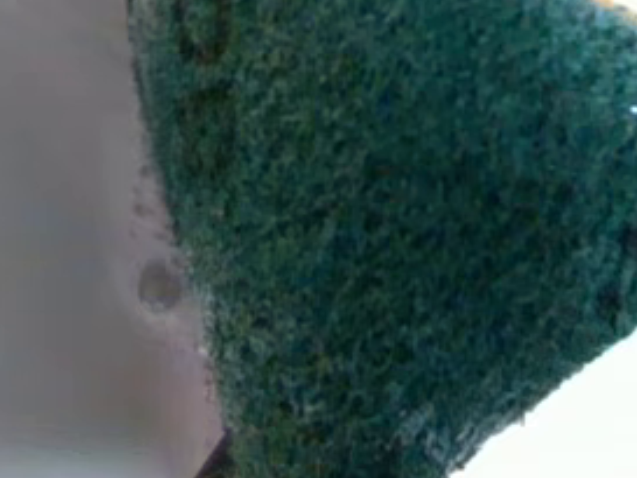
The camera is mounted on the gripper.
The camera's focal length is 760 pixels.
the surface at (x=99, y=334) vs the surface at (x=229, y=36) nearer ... surface at (x=229, y=36)
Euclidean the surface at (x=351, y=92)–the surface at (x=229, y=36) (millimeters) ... 13
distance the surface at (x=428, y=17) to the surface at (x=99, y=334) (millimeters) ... 57
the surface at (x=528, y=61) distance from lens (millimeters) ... 65
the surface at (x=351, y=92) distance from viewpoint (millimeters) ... 67
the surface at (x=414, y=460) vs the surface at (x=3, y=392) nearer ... surface at (x=414, y=460)
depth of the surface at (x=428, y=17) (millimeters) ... 66
